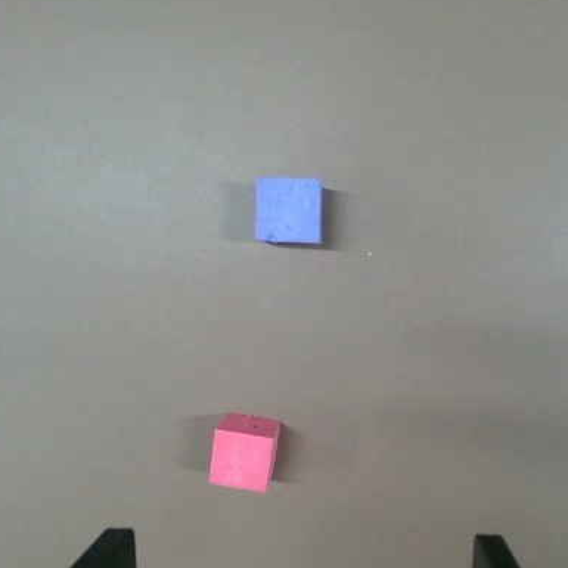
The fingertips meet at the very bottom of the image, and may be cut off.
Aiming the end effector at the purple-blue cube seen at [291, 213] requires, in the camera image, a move up.
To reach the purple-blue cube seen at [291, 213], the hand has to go left.
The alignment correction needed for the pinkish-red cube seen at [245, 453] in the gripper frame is 8.7 cm to the left and 7.9 cm down.
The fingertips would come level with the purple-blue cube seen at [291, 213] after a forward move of 39.3 cm.
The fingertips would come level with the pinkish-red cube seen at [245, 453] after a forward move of 41.0 cm.
